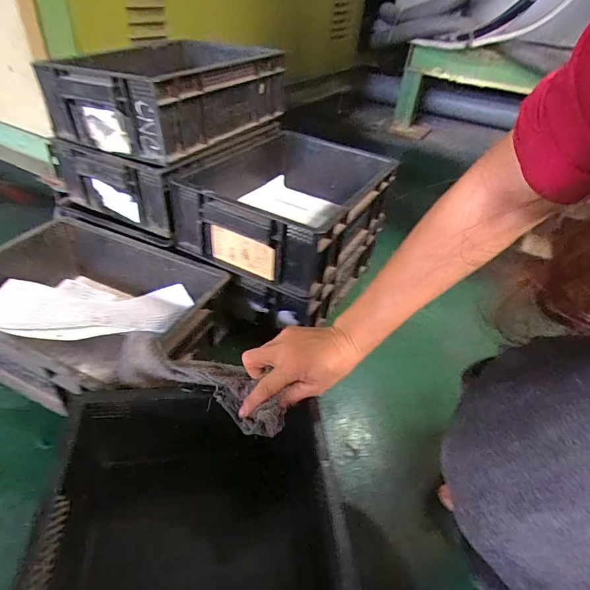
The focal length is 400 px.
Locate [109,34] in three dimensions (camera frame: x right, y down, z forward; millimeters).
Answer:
(-348, -489, 749)

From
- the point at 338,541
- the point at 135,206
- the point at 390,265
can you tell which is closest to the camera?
the point at 390,265

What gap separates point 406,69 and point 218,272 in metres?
1.427

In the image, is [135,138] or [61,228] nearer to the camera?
[135,138]

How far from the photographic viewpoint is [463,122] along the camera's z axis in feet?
5.608

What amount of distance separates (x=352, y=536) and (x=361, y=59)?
1816mm

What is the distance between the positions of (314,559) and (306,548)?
13 mm

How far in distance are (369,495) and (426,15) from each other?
5.084 ft

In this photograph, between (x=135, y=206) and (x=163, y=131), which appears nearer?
(x=163, y=131)

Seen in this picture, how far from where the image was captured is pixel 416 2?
1.407 metres

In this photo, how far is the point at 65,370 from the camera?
0.439m

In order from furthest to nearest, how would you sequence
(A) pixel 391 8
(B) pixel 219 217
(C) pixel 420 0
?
(A) pixel 391 8
(C) pixel 420 0
(B) pixel 219 217

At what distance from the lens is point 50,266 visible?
0.690 metres

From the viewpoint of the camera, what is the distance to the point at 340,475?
1.610 feet

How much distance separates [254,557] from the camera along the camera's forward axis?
1.387 ft

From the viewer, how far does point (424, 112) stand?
5.526ft

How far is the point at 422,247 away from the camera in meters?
0.374

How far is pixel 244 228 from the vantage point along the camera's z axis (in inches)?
21.12

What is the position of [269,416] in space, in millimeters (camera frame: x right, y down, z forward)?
(-25, 121, 396)

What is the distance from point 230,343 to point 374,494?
30.8 cm

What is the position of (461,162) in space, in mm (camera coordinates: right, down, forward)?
(639, -507, 1527)

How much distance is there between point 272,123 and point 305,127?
0.925 metres

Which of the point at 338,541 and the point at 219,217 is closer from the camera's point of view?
the point at 338,541
